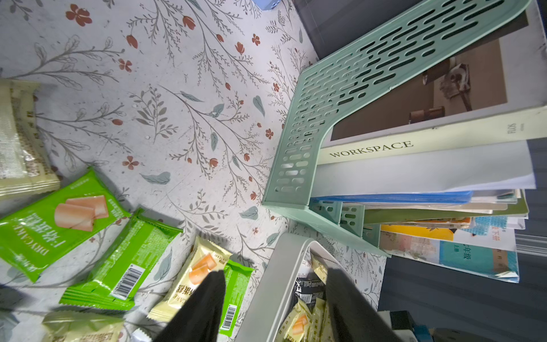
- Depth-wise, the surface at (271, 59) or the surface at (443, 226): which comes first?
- the surface at (443, 226)
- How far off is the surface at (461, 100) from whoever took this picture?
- roughly 6.5in
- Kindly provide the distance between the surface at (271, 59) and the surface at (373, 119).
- roughly 8.0in
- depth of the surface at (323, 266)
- roughly 12.7in
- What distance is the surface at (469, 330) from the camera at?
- roughly 19.4in
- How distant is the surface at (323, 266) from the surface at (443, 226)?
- roughly 7.1in
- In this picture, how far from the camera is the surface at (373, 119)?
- roughly 8.7in
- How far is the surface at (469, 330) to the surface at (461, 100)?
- roughly 25.6in
